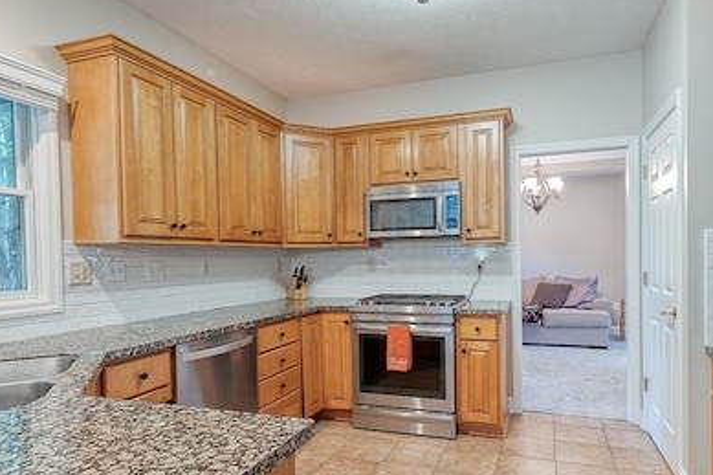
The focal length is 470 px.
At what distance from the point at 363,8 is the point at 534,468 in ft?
9.34

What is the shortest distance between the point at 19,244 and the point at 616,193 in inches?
300

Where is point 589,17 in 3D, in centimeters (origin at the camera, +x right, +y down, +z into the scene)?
(144, -134, 287)

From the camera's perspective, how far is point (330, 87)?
4.11m

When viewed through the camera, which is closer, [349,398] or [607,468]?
[607,468]

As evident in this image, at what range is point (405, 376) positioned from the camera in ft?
10.6

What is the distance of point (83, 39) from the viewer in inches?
99.4

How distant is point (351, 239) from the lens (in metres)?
3.77

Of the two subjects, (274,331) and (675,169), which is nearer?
(675,169)

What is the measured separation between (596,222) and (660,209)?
5.13m

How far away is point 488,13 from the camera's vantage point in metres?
2.86

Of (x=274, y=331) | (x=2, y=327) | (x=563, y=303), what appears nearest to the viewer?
(x=2, y=327)

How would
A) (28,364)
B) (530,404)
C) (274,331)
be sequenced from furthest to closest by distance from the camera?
(530,404), (274,331), (28,364)

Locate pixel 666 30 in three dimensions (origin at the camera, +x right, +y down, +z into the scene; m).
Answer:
(1.76, -1.16, 2.60)

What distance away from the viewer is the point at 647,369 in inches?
118

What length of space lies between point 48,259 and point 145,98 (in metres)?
0.92

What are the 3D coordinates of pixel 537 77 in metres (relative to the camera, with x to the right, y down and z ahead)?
(1.40, -1.20, 3.56)

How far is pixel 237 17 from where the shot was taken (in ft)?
9.81

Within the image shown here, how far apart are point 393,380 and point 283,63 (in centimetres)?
247

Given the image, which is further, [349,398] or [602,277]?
[602,277]

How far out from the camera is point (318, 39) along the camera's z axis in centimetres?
324

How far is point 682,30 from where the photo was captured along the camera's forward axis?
7.49 ft

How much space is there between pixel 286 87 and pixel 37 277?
97.9 inches
